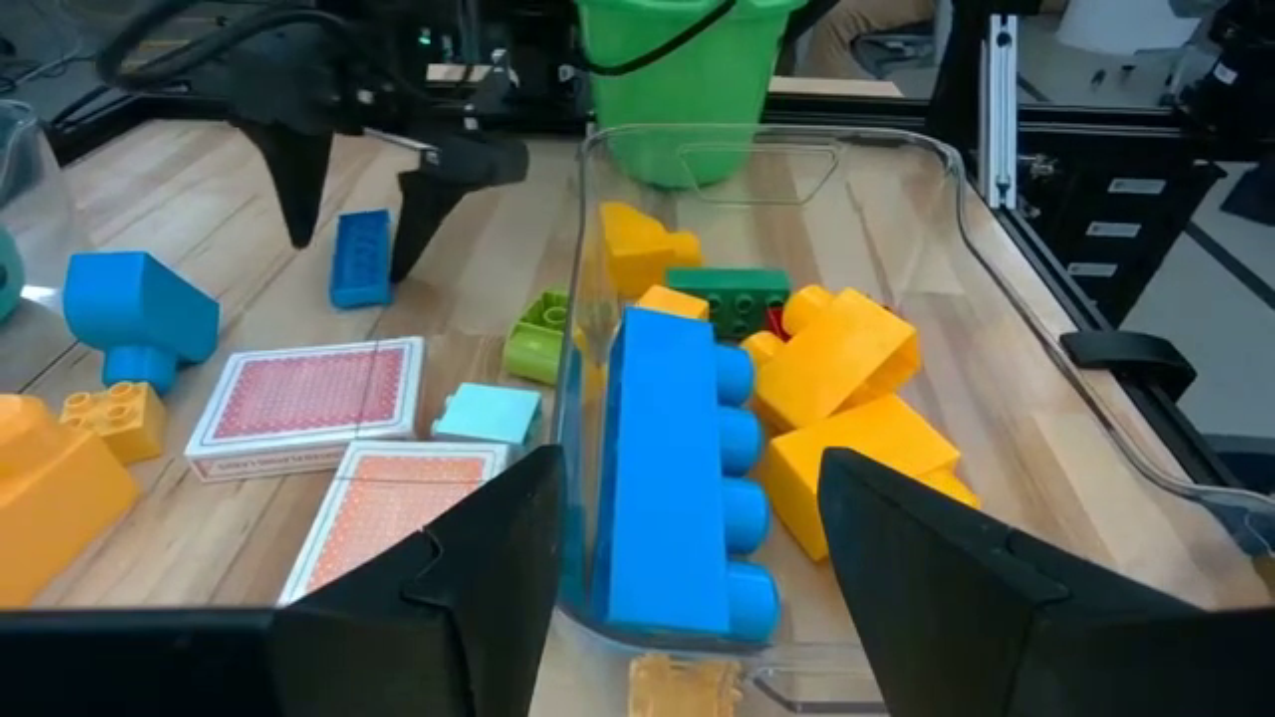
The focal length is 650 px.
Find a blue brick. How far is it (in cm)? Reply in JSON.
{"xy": [140, 315], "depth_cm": 28.5}
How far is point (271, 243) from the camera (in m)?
0.42
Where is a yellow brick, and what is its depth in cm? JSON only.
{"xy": [116, 411], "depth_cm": 27.6}
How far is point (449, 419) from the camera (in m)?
0.28
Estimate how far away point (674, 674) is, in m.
0.19
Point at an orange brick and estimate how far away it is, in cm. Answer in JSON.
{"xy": [68, 488], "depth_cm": 23.8}
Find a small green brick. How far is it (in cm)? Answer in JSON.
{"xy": [742, 291], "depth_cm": 32.3}
